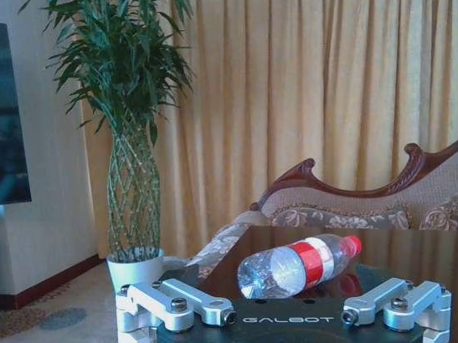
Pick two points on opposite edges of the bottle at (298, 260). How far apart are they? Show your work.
Actual size ≈ 5.7 cm
Opposite edges: (293, 243), (307, 287)
Size in pixels = sqrt((307 - 293)^2 + (287 - 243)^2) = 46 px
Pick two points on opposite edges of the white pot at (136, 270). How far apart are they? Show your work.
Actual size ≈ 29.1 cm
Opposite edges: (110, 273), (162, 268)
Size in pixels = sqrt((162 - 110)^2 + (273 - 268)^2) = 52 px
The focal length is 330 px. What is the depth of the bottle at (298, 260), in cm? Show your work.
Depth = focal length * actual size / size in pixels = 330 * 5.7 / 46 = 40.9 cm
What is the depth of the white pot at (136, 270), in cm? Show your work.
Depth = focal length * actual size / size in pixels = 330 * 29.1 / 52 = 184.7 cm
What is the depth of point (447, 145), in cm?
222.0
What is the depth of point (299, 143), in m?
2.40
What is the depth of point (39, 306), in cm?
205.9
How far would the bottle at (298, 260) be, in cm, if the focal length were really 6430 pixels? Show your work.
Depth = focal length * actual size / size in pixels = 6430 * 5.7 / 46 = 796.8 cm
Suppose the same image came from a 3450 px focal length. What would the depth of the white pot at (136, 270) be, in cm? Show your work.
Depth = focal length * actual size / size in pixels = 3450 * 29.1 / 52 = 1930.7 cm
